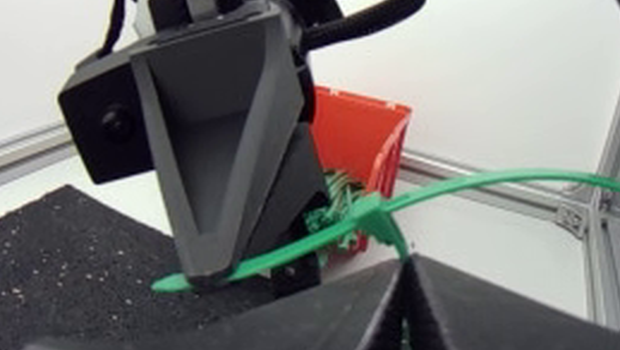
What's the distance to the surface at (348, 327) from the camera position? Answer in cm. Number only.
6.4
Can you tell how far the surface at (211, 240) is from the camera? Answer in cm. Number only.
11.9
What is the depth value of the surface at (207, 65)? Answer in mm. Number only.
160
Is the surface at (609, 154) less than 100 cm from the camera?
yep
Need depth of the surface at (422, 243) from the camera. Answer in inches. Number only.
24.8
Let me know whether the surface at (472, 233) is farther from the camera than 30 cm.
yep
